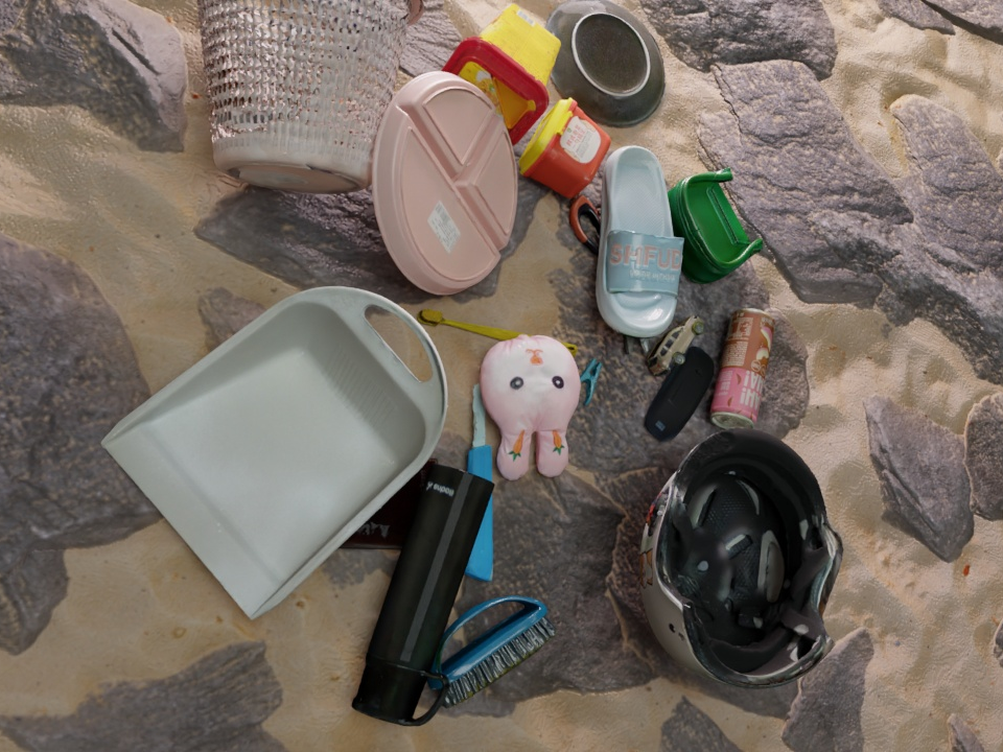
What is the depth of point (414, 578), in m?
0.900
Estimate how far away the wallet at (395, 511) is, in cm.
97.2
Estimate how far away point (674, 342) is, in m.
1.142
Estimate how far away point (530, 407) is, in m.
1.027
